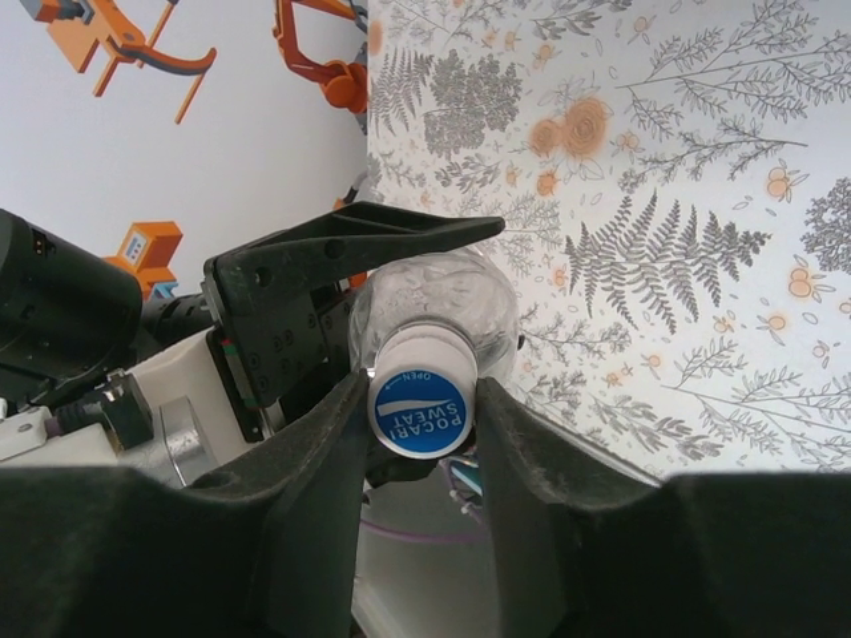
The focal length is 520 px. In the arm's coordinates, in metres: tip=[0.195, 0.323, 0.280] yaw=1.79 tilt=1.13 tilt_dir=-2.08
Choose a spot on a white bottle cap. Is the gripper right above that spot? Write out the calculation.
White bottle cap: pixel (420, 402)
Where the gripper would land: (829, 298)
Offset right in the image ≈ 0.009 m, ignoring height (the point only appears left of the landing spot because of the viewpoint)
Offset up in the image ≈ -0.001 m
Image right, in the arm's axes = (cos(yaw), sin(yaw)) = (cos(1.79), sin(1.79)) = (-0.217, 0.976)
Image up, in the arm's axes = (-sin(yaw), cos(yaw)) = (-0.976, -0.217)
Move = offset right × image right + offset up × image up = 0.009 × (-0.217, 0.976) + (-0.001) × (-0.976, -0.217) = (-0.001, 0.009) m
Target = tip + move = (0.195, 0.323) + (-0.001, 0.009) = (0.194, 0.332) m
Distance to move = √((-0.001)² + 0.009²) = 0.009 m
Lined up (within 0.02 m)? 0.009 < 0.02, so yes
